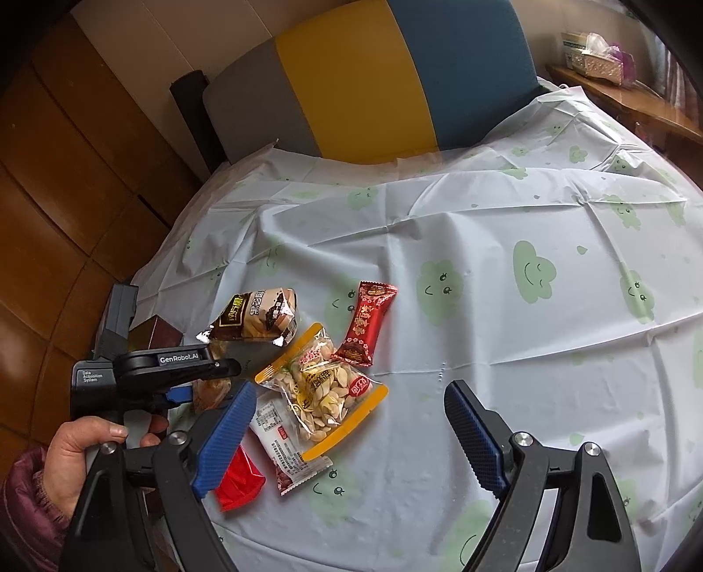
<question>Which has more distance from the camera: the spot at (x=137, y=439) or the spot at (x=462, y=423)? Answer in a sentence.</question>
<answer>I'd go with the spot at (x=137, y=439).</answer>
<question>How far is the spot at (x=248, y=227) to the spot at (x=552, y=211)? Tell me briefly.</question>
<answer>Around 448 millimeters, point to point.</answer>
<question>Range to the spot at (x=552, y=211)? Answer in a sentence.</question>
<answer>Its depth is about 225 millimeters.</answer>
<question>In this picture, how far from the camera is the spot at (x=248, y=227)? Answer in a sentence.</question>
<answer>I'd estimate 426 millimeters.</answer>
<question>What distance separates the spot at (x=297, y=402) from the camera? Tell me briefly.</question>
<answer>205 millimeters.</answer>
